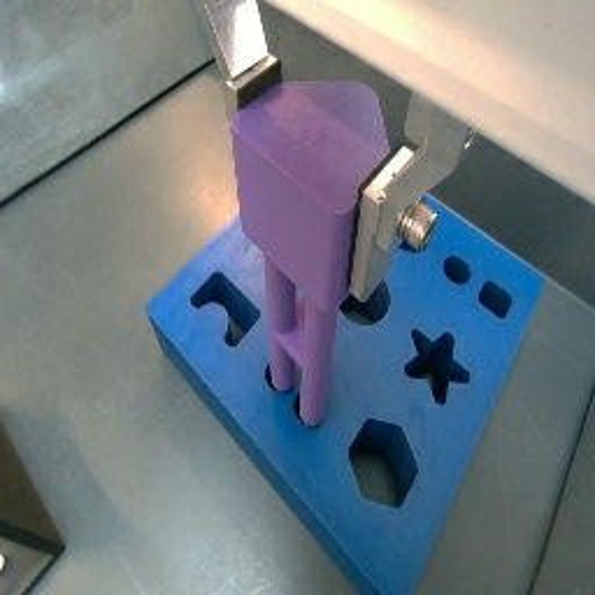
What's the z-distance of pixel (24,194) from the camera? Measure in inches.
~15.5 in
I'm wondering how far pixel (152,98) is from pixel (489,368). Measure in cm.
~44.7 cm
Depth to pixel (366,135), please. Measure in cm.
~12.9 cm
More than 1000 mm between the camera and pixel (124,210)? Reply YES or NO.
NO
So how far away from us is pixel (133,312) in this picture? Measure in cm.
~33.1 cm
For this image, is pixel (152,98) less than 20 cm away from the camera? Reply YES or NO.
NO
